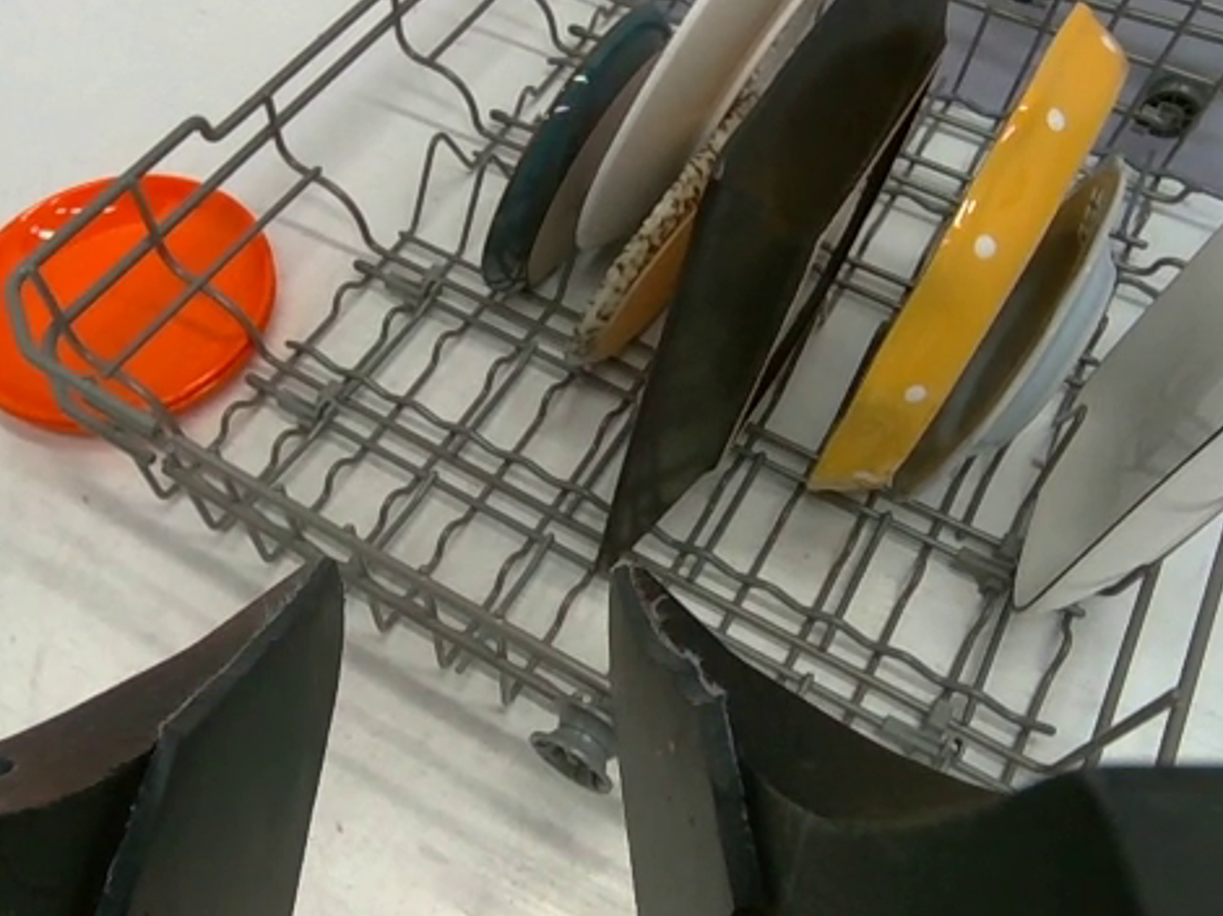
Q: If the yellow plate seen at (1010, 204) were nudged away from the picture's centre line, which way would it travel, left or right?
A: Right
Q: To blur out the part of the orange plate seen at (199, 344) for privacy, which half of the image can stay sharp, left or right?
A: Right
